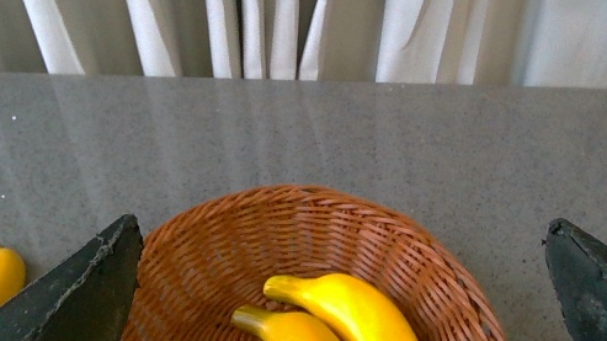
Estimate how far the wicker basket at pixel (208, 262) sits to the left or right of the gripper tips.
7.4 centimetres to the left

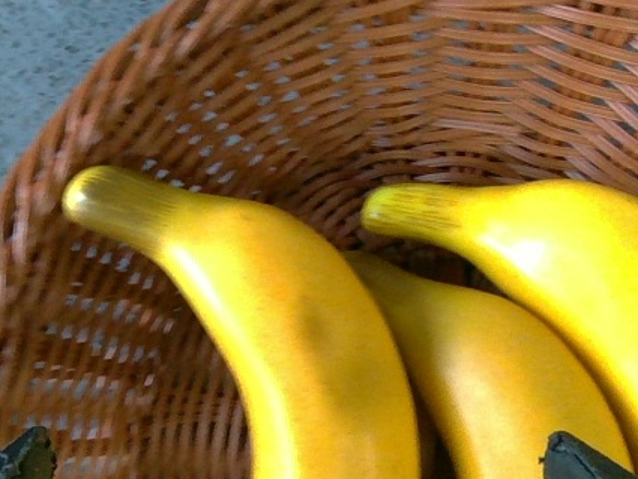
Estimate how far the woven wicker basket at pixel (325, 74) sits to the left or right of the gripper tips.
1.2 centimetres to the right

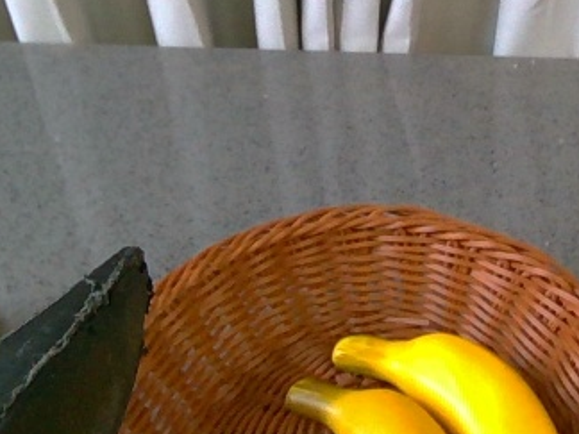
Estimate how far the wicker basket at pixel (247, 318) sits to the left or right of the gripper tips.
7.4 centimetres to the left

